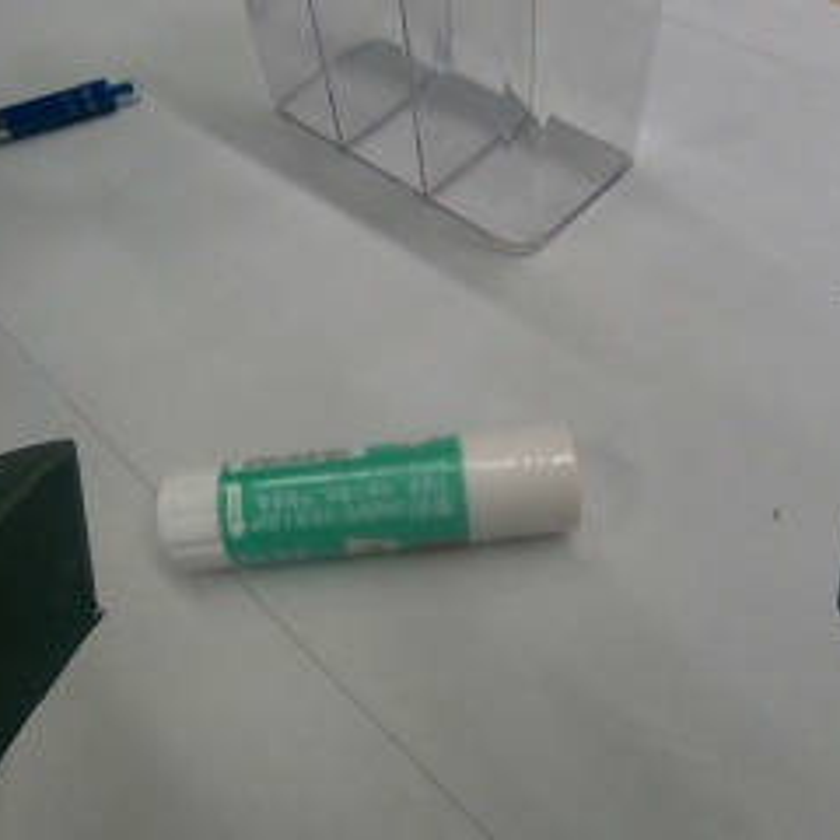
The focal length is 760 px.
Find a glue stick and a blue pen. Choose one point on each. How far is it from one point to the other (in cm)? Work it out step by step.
Glue stick: pixel (460, 488), depth ≈ 16.9 cm
Blue pen: pixel (82, 103), depth ≈ 29.8 cm
Difference in the image plane ≈ 19.6 cm
Depth difference = 29.8 - 16.9 = 12.9 cm
Straight-line distance = sqrt(difference in the image plane^2 + depth difference^2) = sqrt(19.6^2 + 12.9^2) = 23.5 cm
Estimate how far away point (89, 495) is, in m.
0.208
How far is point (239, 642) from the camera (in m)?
0.181
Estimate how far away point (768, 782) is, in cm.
15.1
